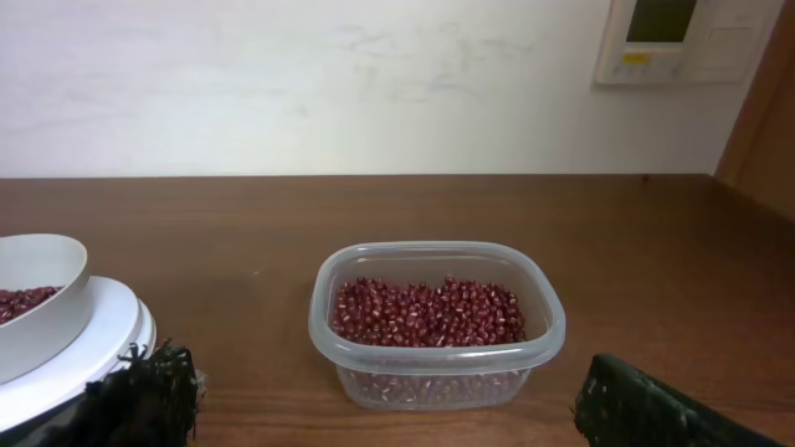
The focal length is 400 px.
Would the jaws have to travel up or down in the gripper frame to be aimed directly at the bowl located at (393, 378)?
down
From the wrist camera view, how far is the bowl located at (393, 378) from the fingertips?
~0.158 meters
